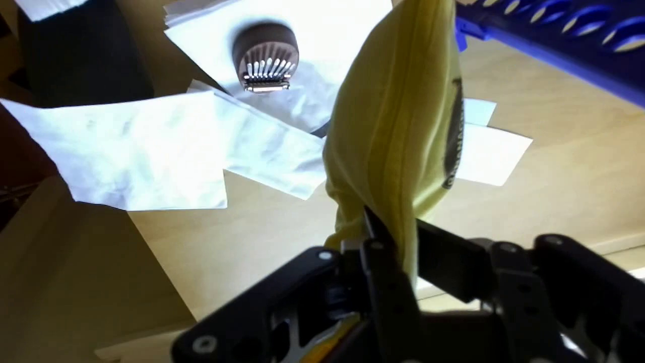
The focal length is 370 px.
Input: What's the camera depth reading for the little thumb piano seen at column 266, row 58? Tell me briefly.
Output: Around 0.286 metres.
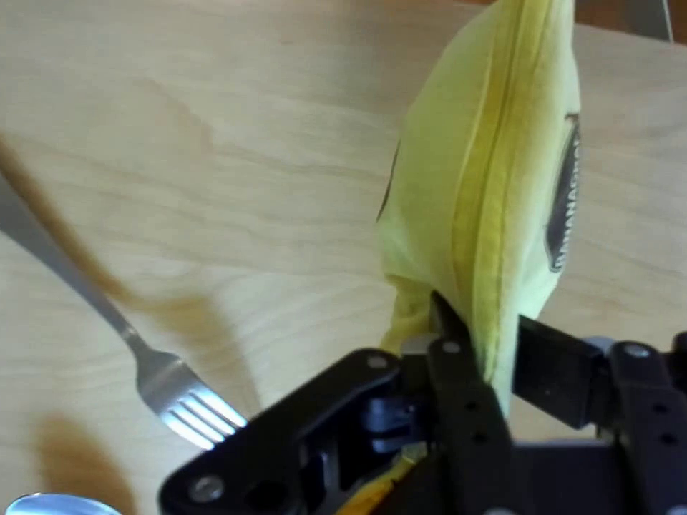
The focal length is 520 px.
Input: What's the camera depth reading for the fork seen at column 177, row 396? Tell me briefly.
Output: Around 0.256 metres.
